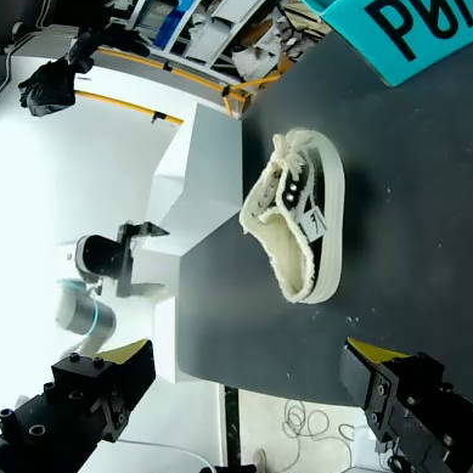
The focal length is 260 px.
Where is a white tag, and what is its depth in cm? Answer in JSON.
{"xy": [311, 221], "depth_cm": 30.0}
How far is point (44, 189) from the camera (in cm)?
127.3
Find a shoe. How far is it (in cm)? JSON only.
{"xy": [292, 208], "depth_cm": 29.2}
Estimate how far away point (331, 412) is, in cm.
104.8
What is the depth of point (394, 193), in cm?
26.4
